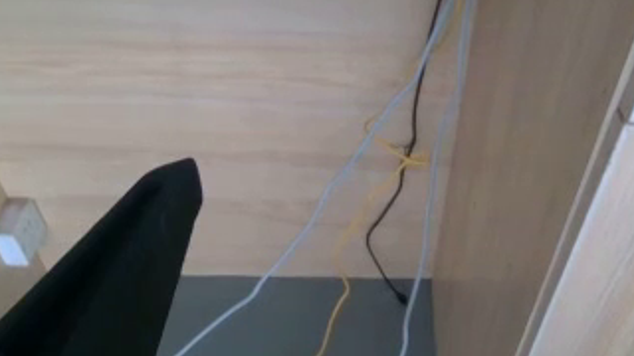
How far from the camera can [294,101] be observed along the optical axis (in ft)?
3.334

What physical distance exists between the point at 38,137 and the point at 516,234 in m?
0.793

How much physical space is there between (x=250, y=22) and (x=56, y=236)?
1.933 ft

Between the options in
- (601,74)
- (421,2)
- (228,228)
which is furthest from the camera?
(228,228)

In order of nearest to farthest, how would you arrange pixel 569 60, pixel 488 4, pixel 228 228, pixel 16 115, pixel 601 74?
pixel 601 74
pixel 569 60
pixel 488 4
pixel 16 115
pixel 228 228

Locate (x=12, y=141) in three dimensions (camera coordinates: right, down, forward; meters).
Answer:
(-0.460, -0.052, 1.122)

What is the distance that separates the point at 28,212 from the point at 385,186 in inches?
23.24

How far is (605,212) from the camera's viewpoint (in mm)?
435

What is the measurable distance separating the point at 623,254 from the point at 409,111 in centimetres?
56.8

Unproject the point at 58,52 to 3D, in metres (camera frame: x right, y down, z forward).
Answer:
(-0.349, -0.169, 1.001)

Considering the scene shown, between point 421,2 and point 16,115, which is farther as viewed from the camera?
point 16,115

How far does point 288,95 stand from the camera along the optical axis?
101.2 centimetres

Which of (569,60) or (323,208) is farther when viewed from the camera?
(323,208)

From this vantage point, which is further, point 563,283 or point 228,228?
point 228,228

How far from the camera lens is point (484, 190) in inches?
30.52

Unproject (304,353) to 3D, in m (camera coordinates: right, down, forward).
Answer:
(-0.019, 0.310, 1.184)

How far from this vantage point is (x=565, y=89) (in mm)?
486

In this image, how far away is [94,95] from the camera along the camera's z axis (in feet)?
3.430

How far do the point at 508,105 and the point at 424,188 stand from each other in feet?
1.448

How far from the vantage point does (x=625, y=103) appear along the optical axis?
14.94 inches

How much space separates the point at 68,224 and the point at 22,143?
18.6cm

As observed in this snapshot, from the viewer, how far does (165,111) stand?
1053 mm

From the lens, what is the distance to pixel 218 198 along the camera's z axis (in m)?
1.178
